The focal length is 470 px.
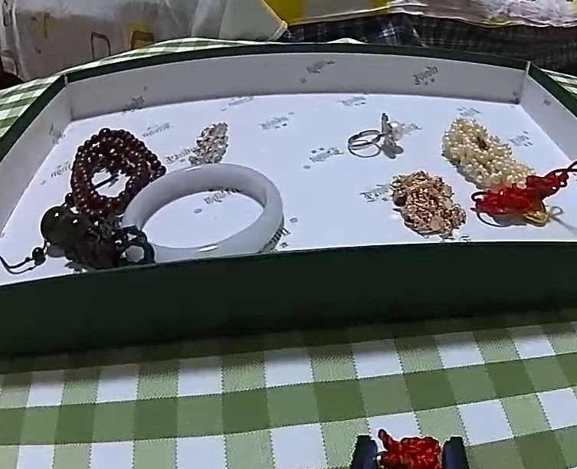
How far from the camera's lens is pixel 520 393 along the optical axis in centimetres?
13.3

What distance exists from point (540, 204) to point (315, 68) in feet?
0.575

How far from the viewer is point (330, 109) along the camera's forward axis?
292 millimetres

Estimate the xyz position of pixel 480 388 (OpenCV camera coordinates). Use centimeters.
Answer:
(6.1, 4.9, 13.5)

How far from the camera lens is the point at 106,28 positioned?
721 mm

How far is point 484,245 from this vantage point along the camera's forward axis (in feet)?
0.441

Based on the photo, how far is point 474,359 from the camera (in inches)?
5.69

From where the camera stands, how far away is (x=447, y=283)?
14.6 cm

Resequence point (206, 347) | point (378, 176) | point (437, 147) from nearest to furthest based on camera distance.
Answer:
point (206, 347), point (378, 176), point (437, 147)

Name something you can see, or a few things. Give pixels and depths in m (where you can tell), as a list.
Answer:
- white jade bangle (212,213)
- ring (373,140)
- gold chain (427,201)
- white floor (337,201): 0.213 m

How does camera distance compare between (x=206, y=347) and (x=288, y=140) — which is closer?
(x=206, y=347)

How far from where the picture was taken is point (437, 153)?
0.821ft

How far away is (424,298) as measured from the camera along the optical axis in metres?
0.150

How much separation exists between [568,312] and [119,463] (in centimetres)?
17.0

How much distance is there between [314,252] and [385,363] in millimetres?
45

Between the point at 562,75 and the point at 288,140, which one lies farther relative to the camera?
the point at 562,75

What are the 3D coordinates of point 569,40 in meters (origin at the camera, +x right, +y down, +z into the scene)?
(0.685, -0.557, 1.020)

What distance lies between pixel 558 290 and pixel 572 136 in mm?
151
